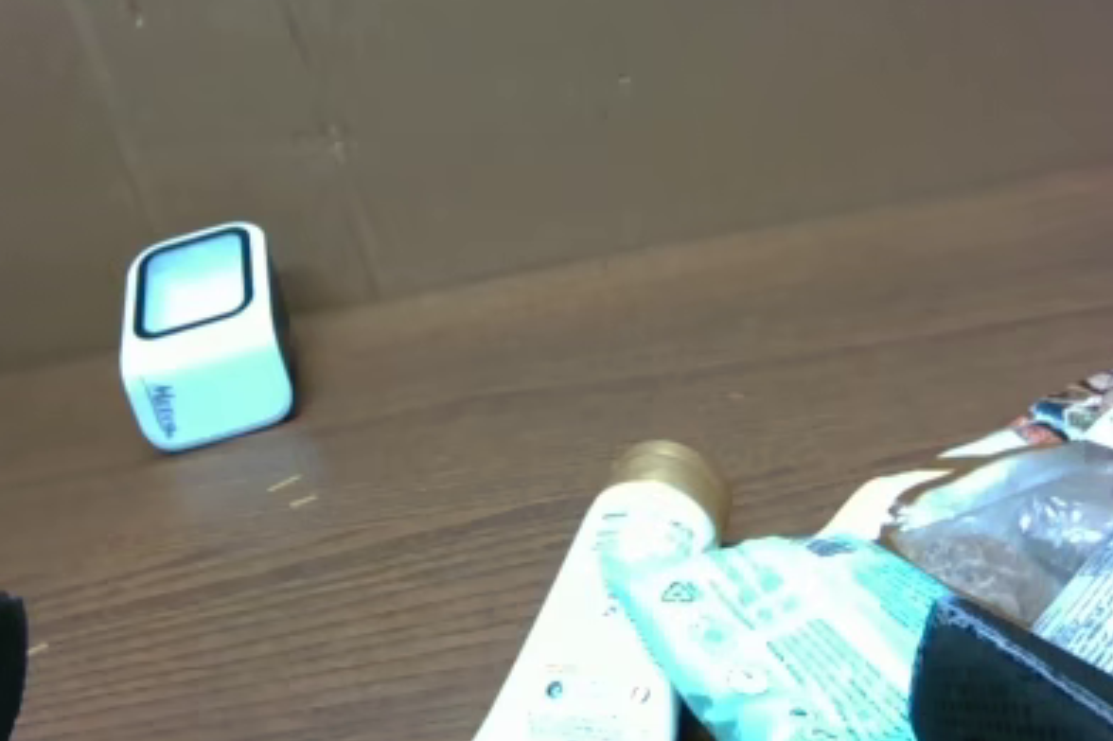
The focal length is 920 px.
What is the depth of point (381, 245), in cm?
65.2
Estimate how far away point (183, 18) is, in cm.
59.8
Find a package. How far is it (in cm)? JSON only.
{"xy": [785, 620], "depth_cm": 25.2}
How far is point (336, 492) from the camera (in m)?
0.462
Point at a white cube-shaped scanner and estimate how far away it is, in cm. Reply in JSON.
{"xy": [203, 353], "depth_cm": 51.6}
